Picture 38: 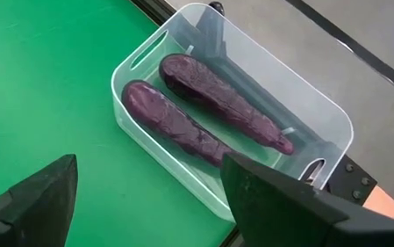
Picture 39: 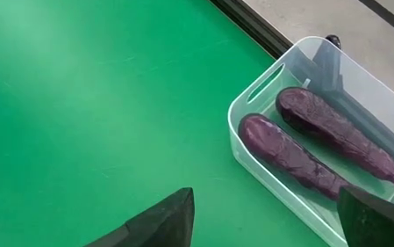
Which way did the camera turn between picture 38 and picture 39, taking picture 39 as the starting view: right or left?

right

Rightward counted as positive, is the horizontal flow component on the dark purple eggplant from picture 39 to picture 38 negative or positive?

negative

